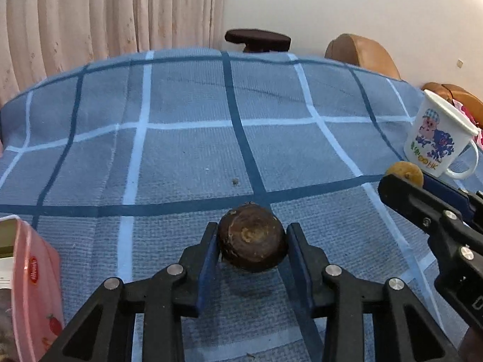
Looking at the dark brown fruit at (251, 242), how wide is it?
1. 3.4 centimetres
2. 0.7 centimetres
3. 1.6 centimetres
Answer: 1
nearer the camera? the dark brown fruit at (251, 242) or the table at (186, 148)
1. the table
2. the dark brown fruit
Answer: 2
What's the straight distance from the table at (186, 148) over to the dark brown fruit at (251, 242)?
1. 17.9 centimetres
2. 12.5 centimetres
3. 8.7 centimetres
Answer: 2
